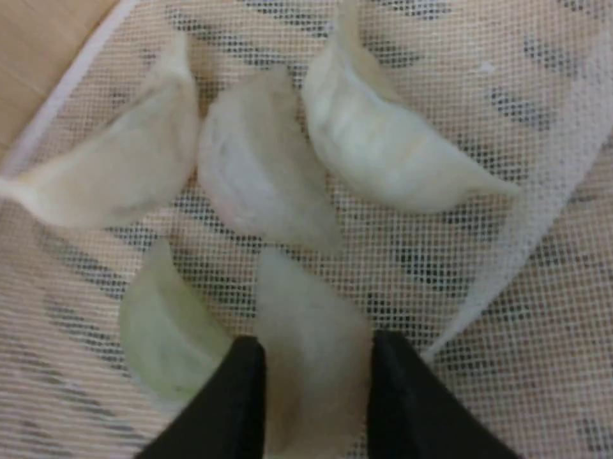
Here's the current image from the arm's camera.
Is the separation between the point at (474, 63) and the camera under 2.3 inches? No.
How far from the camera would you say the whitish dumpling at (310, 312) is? Approximately 4.6 inches.
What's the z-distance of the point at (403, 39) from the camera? Approximately 5.4 inches.
